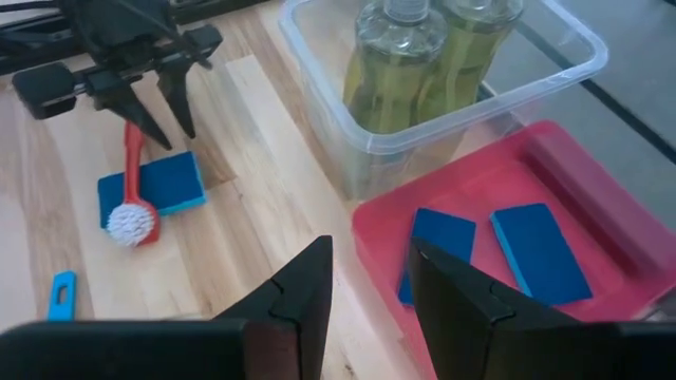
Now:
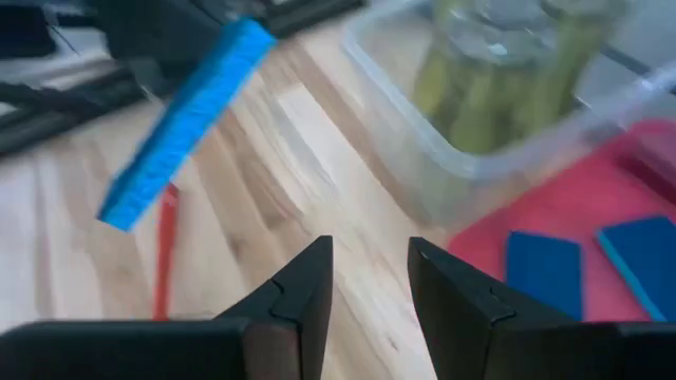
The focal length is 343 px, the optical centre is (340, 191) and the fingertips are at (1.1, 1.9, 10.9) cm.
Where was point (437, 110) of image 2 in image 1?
[355, 94]
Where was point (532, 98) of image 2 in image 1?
[434, 88]
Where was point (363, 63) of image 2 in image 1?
[297, 45]
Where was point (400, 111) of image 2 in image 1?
[323, 94]
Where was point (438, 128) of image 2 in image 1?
[353, 111]
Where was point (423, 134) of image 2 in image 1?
[338, 116]
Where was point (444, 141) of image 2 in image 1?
[354, 124]
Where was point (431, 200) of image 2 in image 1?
[351, 174]
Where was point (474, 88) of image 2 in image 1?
[385, 75]
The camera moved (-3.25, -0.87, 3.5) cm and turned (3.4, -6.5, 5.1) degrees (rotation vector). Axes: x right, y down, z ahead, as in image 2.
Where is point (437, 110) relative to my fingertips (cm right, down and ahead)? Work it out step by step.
Same point in image 1: (355, 94)
Lens distortion: small
Corrected for the turn = (355, 94) rotated by (-3.4, 6.5, -5.1) degrees = (386, 112)
Shift in x = 386 − 437 = -51 px
Pixels from centre = 386 − 340 = 46 px
Depth = (focal length × move right − pixels from centre × move ahead) / shift = (343 × (-3.25) − 46 × 3.5) / (-51) = (-1114.75 − 161) / (-51) = -1275.75 / (-51) = 25.0 cm
Right of the camera = (x − centre x) × depth / focal length = (437 − 340) × 25.0 / 343 = 7.1 cm
Down from the camera = (y − centre y) × depth / focal length = (110 − 191) × 25.0 / 343 = -5.9 cm
Offset = (right, down, depth) − fingertips = (7.1, -5.9, 25.0) − (1.1, 1.9, 10.9) = (6.0, -7.8, 14.1) cm
Between the fingers? no
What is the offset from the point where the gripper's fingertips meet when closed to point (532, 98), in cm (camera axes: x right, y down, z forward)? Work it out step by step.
Same point in image 1: (434, 88)
Lens distortion: small
Corrected for the turn = (434, 88) rotated by (-3.4, 6.5, -5.1) degrees = (466, 97)
Shift in x = 466 − 532 = -66 px
Pixels from centre = 466 − 340 = 126 px
Depth = (focal length × move right − pixels from centre × move ahead) / shift = (343 × (-3.25) − 126 × 3.5) / (-66) = (-1114.75 − 441) / (-66) = -1555.75 / (-66) = 23.6 cm
Right of the camera = (x − centre x) × depth / focal length = (532 − 340) × 23.6 / 343 = 13.2 cm
Down from the camera = (y − centre y) × depth / focal length = (98 − 191) × 23.6 / 343 = -6.4 cm
Offset = (right, down, depth) − fingertips = (13.2, -6.4, 23.6) − (1.1, 1.9, 10.9) = (12.1, -8.3, 12.7) cm
Between the fingers? no
